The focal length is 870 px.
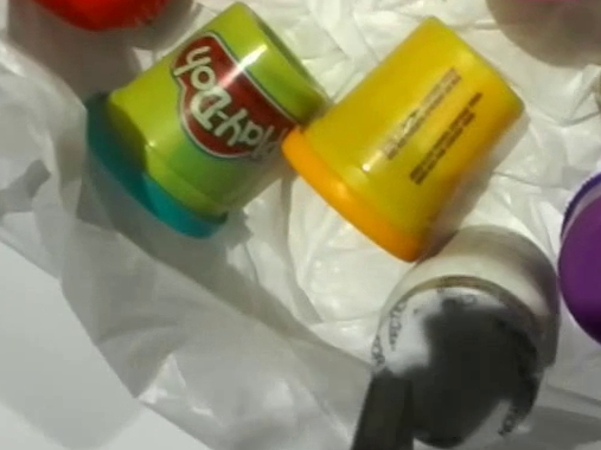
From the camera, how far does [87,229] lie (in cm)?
22.7

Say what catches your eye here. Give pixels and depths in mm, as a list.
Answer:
- yellow can (416, 129): 232 mm
- green can (206, 115): 250 mm

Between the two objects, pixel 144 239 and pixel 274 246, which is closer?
pixel 144 239

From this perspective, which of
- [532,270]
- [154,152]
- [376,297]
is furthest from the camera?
[376,297]

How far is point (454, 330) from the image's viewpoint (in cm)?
19.9

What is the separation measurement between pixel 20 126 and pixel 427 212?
0.101 meters

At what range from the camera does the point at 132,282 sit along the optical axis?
0.767ft

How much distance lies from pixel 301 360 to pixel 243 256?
46mm

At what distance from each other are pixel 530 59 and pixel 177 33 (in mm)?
111

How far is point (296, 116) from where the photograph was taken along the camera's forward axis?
25.6 cm

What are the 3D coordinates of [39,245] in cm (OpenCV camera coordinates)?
(-6.8, 0.6, 25.4)

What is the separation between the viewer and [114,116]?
260mm

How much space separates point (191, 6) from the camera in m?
0.286

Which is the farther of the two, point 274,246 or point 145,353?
point 274,246

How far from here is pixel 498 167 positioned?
264mm

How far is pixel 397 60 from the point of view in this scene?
241 mm

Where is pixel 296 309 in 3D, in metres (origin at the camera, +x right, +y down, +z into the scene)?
(-0.001, 0.028, 0.290)

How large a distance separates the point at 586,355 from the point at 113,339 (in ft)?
0.463
